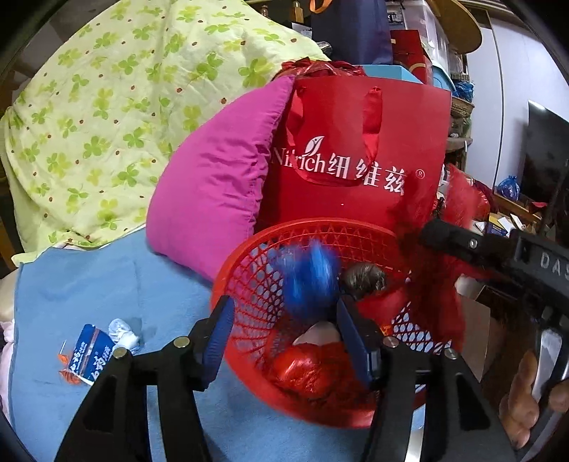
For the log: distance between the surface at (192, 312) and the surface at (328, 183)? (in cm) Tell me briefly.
Looks like 29.7 centimeters.
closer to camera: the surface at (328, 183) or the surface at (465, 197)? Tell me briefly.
The surface at (465, 197), by the look of it.
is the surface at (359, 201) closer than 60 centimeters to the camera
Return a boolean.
True
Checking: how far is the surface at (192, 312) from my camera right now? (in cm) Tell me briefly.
Around 31.6 centimeters.
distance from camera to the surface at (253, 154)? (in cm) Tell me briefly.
Close to 30.8 centimeters.
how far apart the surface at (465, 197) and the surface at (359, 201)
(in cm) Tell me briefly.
Best guess: 20.1 centimeters.
